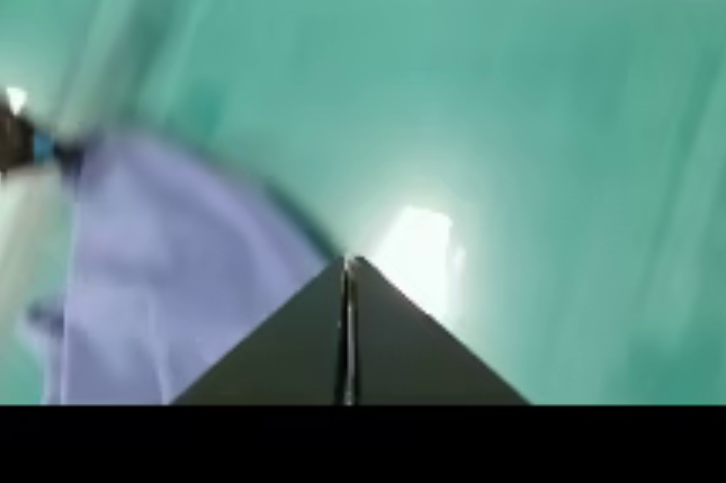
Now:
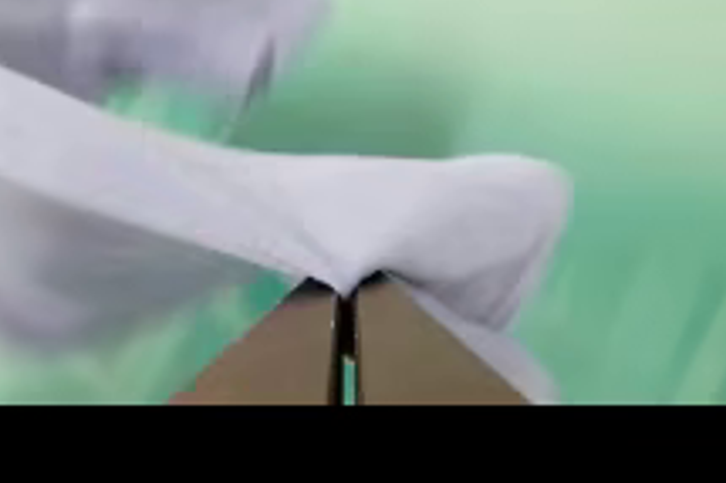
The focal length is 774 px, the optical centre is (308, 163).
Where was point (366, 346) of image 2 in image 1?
on the gripper
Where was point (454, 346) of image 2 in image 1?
on the gripper
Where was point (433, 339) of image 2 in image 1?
on the gripper
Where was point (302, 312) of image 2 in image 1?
on the gripper
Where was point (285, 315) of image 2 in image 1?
on the gripper
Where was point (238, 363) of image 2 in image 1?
on the gripper
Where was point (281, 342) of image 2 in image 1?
on the gripper
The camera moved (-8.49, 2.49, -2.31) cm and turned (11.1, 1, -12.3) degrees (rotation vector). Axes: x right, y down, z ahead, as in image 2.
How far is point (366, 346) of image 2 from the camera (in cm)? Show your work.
Match in image 1: it moves with the camera, so can't triangulate
Estimated depth ≈ 12.5 cm
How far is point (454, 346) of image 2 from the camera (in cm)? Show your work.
Match in image 1: it moves with the camera, so can't triangulate
Estimated depth ≈ 11.9 cm
